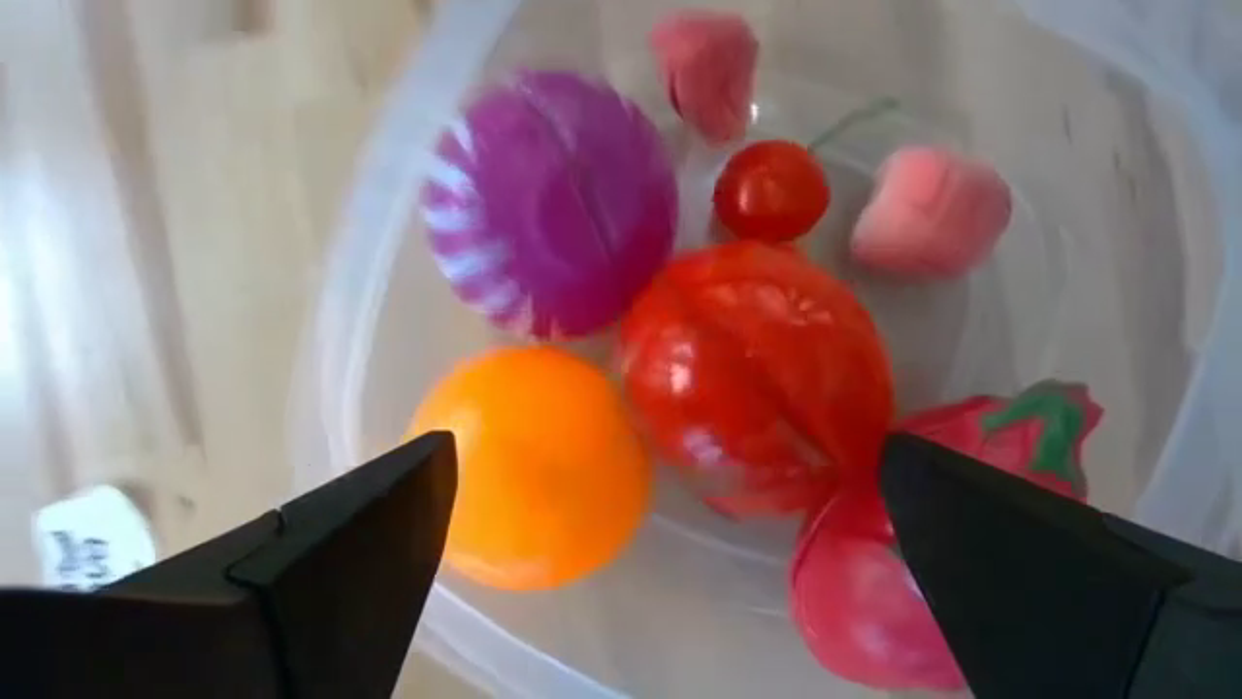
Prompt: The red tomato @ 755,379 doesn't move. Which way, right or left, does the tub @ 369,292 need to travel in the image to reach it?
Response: Right

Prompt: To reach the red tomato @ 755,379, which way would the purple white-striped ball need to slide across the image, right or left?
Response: Right

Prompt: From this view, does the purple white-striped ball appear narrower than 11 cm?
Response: Yes

